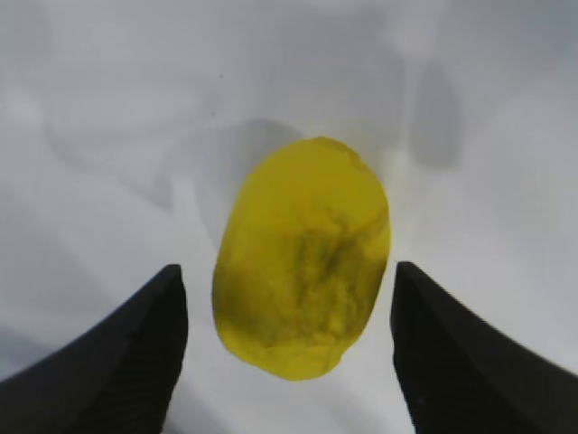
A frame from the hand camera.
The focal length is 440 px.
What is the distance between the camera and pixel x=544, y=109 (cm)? 12.4 cm
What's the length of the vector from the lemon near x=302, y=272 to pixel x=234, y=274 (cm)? 1.8 cm
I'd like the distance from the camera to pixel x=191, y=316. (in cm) 17.1 cm
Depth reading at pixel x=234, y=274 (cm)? 11.5 cm
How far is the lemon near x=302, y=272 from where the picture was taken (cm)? 11.0 cm
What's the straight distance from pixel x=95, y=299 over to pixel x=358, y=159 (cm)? 12.3 cm
